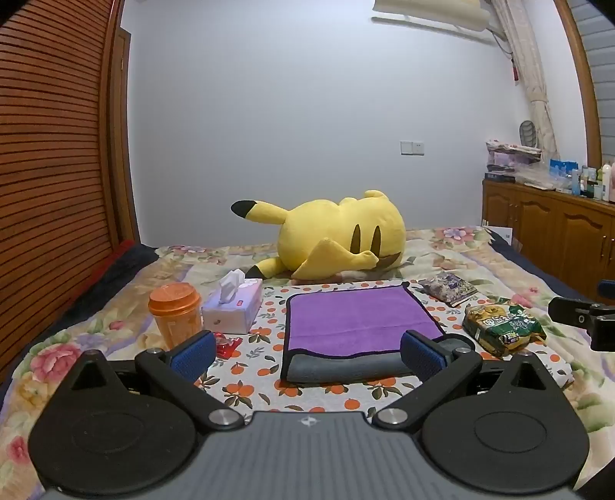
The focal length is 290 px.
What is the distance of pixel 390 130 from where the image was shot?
67.66 inches

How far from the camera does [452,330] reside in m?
0.497

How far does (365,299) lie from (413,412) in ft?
1.956

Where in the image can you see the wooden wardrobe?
(58, 172)

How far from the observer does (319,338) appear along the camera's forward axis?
50.4 cm

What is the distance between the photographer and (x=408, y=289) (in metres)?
0.702

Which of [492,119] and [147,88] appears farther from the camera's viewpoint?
[492,119]

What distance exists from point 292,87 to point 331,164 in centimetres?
59.6

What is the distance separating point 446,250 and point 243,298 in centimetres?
80.6

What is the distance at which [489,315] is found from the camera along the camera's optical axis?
1.492ft

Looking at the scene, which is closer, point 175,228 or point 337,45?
point 337,45

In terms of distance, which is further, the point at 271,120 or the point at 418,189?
the point at 418,189

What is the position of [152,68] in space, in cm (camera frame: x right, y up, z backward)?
(-114.7, 144.1, -147.3)

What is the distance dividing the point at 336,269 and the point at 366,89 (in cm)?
149.6

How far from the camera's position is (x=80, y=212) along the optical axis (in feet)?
2.196

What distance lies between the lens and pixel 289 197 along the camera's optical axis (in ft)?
6.074

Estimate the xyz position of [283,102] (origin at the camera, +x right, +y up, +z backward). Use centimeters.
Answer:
(-17.6, 106.7, -164.1)

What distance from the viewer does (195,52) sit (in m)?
1.463
